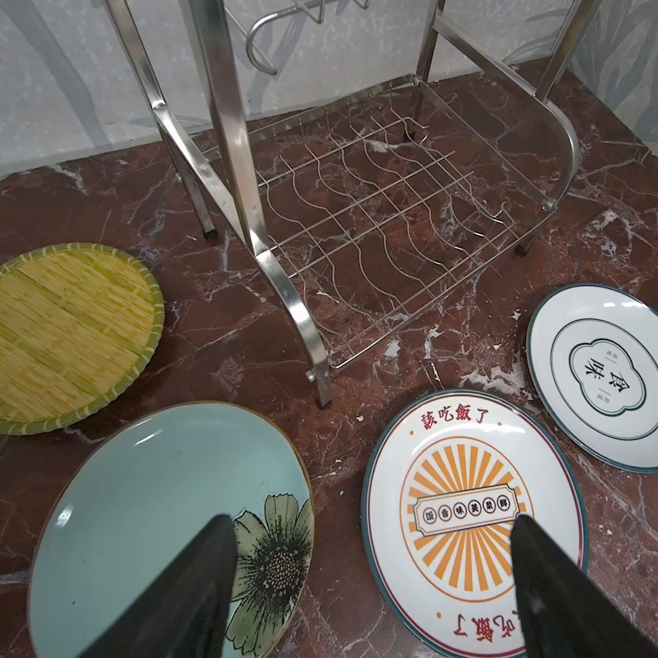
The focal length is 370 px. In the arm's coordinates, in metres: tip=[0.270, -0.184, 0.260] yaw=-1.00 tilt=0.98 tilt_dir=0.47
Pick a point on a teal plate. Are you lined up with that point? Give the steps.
Teal plate: at (202, 460)
Where the gripper would land, going straight down: (333, 545)
Error right in the picture: about -0.115 m
Error up in the picture: about 0.061 m
Picture right, in the arm's axes = (cos(yaw), sin(yaw)) = (cos(-1.00), sin(-1.00)) = (0.540, -0.841)
Picture up, in the arm's axes = (-sin(yaw), cos(yaw)) = (0.841, 0.540)
Move = error right * picture right + error up * picture up = -0.115 * (0.540, -0.841) + 0.061 * (0.841, 0.540) = (-0.011, 0.130) m
Target = tip + move = (0.270, -0.184) + (-0.011, 0.130) = (0.259, -0.054) m
Length of the move = sqrt((-0.011)^2 + 0.130^2) = 0.130 m
Lined up (within 0.02 m)? 0.130 >= 0.02, so no
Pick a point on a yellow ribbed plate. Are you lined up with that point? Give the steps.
Yellow ribbed plate: at (49, 336)
Where the gripper would land, going straight down: (333, 545)
Error right in the picture: about -0.274 m
Error up in the picture: about 0.163 m
Picture right, in the arm's axes = (cos(yaw), sin(yaw)) = (cos(-1.00), sin(-1.00)) = (0.540, -0.841)
Picture up, in the arm's axes = (-sin(yaw), cos(yaw)) = (0.841, 0.540)
Move = error right * picture right + error up * picture up = -0.274 * (0.540, -0.841) + 0.163 * (0.841, 0.540) = (-0.011, 0.318) m
Target = tip + move = (0.270, -0.184) + (-0.011, 0.318) = (0.259, 0.134) m
Length of the move = sqrt((-0.011)^2 + 0.318^2) = 0.318 m
Lined up (within 0.02 m)? 0.318 >= 0.02, so no
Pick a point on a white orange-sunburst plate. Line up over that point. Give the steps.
White orange-sunburst plate: at (469, 467)
Where the gripper would land, going straight down: (333, 545)
Error right in the picture: about 0.125 m
Error up in the picture: about 0.059 m
Picture right, in the arm's axes = (cos(yaw), sin(yaw)) = (cos(-1.00), sin(-1.00)) = (0.540, -0.841)
Picture up, in the arm's axes = (-sin(yaw), cos(yaw)) = (0.841, 0.540)
Move = error right * picture right + error up * picture up = 0.125 * (0.540, -0.841) + 0.059 * (0.841, 0.540) = (0.117, -0.073) m
Target = tip + move = (0.270, -0.184) + (0.117, -0.073) = (0.387, -0.257) m
Length of the move = sqrt(0.117^2 + (-0.073)^2) = 0.138 m
Lined up before moving (within 0.02 m)? 0.138 >= 0.02, so no
